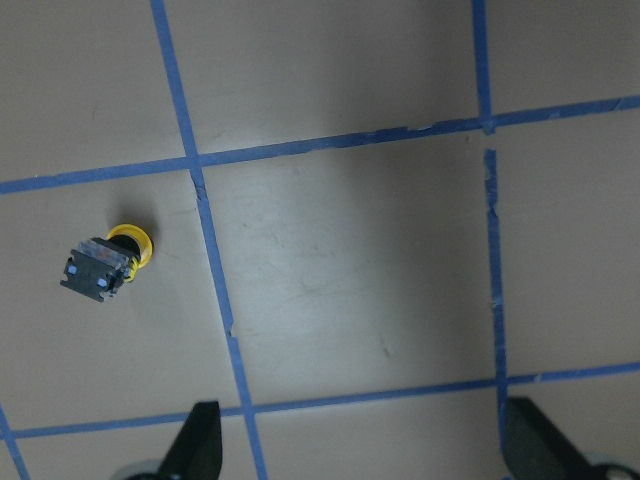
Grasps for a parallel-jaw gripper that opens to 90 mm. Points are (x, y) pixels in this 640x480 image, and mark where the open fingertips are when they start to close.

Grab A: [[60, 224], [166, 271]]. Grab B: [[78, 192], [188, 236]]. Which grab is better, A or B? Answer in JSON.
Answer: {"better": "A", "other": "misses"}

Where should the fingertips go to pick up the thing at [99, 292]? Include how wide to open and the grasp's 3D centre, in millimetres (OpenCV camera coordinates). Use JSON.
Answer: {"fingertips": [[91, 304], [135, 224]], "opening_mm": 78, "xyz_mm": [-161, 18, 356]}

